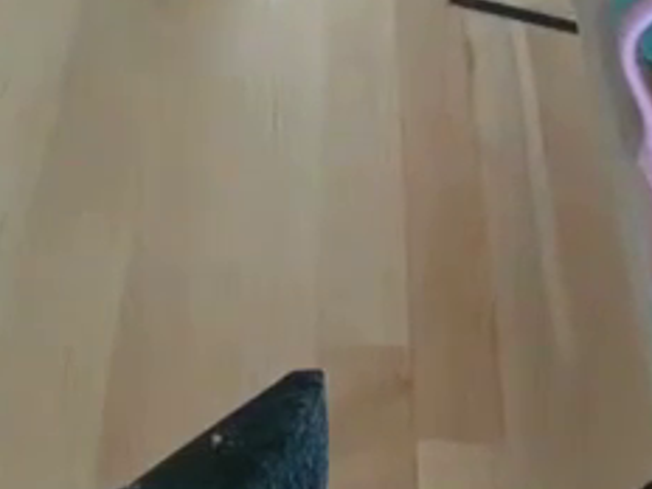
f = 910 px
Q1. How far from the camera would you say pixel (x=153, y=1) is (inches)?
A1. 21.6 inches

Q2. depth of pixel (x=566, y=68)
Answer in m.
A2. 0.613 meters

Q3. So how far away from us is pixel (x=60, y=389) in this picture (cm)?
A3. 40.1 centimeters

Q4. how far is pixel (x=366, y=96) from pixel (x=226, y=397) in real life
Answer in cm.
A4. 21.7 centimeters

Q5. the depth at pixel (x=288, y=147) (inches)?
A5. 20.1 inches

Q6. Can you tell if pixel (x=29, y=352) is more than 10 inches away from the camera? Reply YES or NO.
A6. YES

